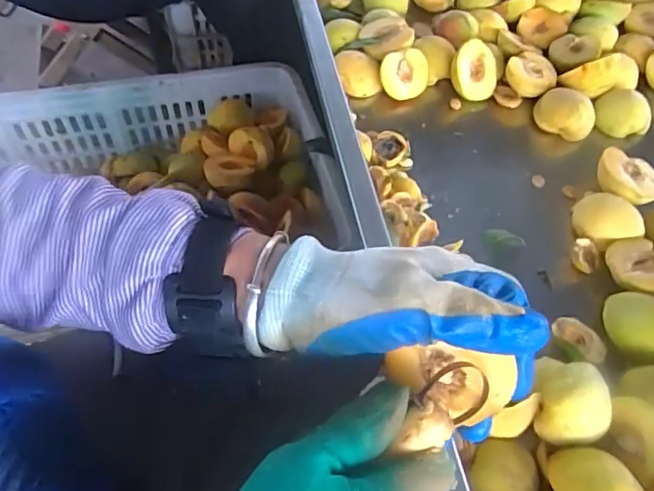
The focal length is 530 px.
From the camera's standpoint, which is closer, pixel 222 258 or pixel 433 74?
pixel 222 258

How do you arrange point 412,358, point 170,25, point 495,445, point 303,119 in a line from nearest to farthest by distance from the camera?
point 412,358 → point 495,445 → point 303,119 → point 170,25

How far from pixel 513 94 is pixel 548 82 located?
0.136 ft

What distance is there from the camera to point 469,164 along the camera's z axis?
542mm

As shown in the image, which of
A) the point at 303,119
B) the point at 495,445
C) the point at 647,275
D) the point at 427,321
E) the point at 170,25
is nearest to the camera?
the point at 427,321

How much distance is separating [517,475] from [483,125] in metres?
0.375

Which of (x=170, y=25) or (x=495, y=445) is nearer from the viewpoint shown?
(x=495, y=445)

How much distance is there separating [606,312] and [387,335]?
290 mm

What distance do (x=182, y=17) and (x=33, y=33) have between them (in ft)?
1.768

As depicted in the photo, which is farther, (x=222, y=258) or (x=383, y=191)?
(x=383, y=191)

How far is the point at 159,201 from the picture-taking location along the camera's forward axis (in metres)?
0.273

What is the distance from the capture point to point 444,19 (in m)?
0.630

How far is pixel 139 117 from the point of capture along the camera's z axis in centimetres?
79.8

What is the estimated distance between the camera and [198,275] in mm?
260

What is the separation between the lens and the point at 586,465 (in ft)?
1.040

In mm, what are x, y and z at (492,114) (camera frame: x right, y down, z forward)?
(186, -147, 586)

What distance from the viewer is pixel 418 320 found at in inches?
8.69

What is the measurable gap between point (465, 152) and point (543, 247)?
0.432ft

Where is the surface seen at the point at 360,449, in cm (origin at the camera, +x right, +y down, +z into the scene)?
(1.4, 8.6, 22.3)

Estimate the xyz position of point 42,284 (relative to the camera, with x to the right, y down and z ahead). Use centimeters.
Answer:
(-14.4, 2.0, 27.7)

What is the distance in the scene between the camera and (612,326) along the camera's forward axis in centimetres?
42.3

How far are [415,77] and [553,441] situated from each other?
399 mm

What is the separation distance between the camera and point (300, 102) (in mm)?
800
